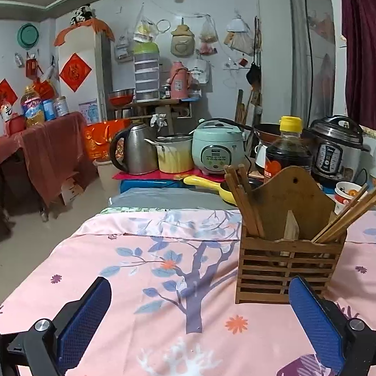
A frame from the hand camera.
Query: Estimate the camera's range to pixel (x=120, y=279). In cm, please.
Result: 35 centimeters, roughly.
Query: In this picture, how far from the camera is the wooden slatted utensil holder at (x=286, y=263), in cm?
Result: Looks like 27 centimeters.
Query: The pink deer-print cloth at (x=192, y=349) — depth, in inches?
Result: I'd say 9 inches.
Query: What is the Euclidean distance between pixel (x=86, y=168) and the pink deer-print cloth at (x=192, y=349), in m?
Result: Somewhere around 2.11 meters.
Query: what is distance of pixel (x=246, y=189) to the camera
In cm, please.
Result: Maybe 23 centimeters.
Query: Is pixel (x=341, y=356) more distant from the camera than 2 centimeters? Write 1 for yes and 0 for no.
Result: 1
